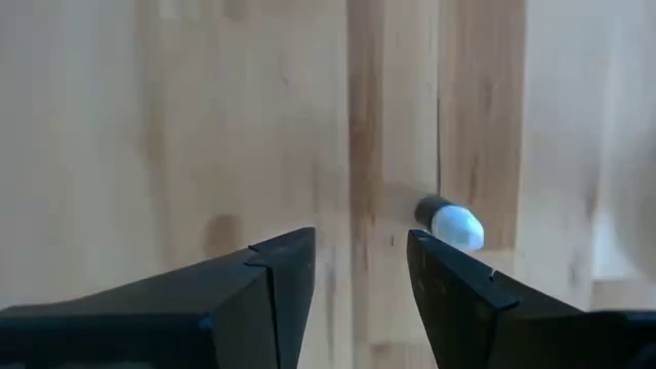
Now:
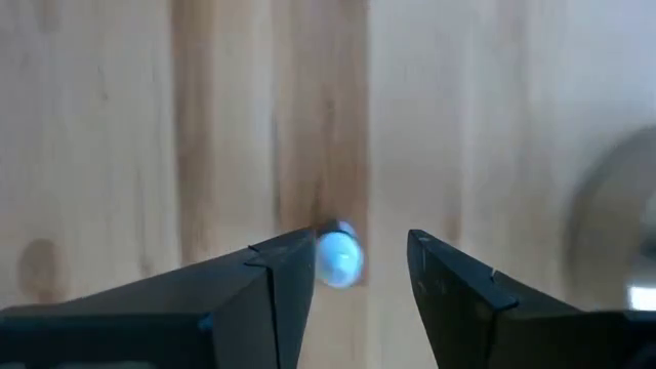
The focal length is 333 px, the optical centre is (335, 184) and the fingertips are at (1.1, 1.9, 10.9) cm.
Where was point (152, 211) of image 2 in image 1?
[326, 186]
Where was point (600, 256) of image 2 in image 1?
out of view
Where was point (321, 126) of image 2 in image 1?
[479, 107]
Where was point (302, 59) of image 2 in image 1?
[465, 48]
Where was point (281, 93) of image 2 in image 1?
[445, 78]
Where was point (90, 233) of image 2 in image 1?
[268, 207]
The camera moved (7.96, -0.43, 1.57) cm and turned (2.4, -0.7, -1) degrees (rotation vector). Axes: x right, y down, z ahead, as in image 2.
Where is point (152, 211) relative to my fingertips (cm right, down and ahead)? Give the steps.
Same point in image 1: (326, 186)
Lens distortion: small
With the camera's turn undone = (326, 186) rotated by (-2.4, 0.7, 1) degrees = (330, 200)
Parallax in x = 330 − 152 = 178 px
Pixels from centre = 330 − 335 = -5 px
Depth = (focal length × move right − pixels from centre × move ahead) ÷ parallax = (333 × 7.96 − (-5) × 1.57) ÷ 178 = (2650.68 − (-7.85)) ÷ 178 = 2658.53 ÷ 178 = 14.9 cm
Right of the camera = (x − centre x) × depth ÷ focal length = (152 − 335) × 14.9 ÷ 333 = -8.2 cm
Down from the camera = (y − centre y) × depth ÷ focal length = (211 − 184) × 14.9 ÷ 333 = 1.2 cm
From the fingertips = (right, down, depth) − fingertips = (-8.2, 1.2, 14.9) − (1.1, 1.9, 10.9) = (-9.3, -0.7, 4.0) cm
Would the fingertips close on that exact spot? no
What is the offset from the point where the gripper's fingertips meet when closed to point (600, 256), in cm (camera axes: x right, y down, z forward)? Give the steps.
Same point in image 1: out of view, so can't triangulate
Estimated depth ≈ 13.7 cm
Right of the camera ≈ 11.1 cm
Down from the camera ≈ 3.0 cm
From the fingertips = (right, down, depth) − fingertips = (11.1, 3.0, 13.7) − (1.1, 1.9, 10.9) = (10.0, 1.1, 2.8) cm
Would the fingertips close on that exact spot? no
